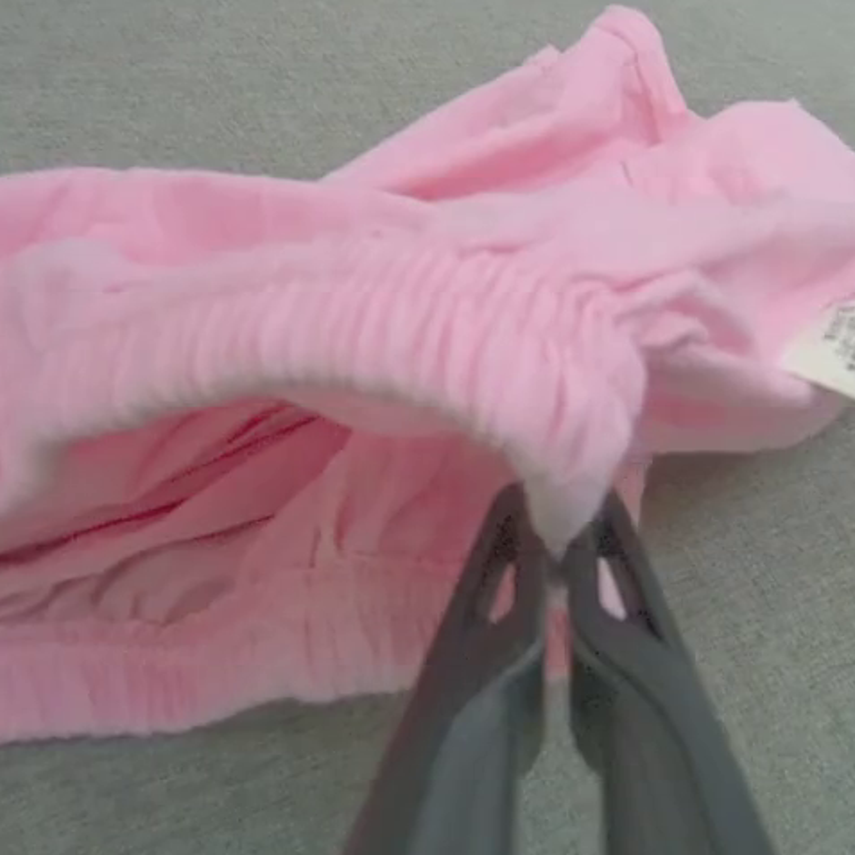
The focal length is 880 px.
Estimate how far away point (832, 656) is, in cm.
20.6
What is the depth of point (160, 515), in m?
0.15
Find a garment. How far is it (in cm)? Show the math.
Position in the image: (153, 552)
Edges: (180, 173), (315, 697)
Size in pixels = sqrt((315 - 180)^2 + (697 - 173)^2) = 541 px
Real size ≈ 10.0 cm
Depth = focal length * real size / size in pixels = 880 * 10.0 / 541 = 16.3 cm
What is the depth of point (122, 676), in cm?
14.9
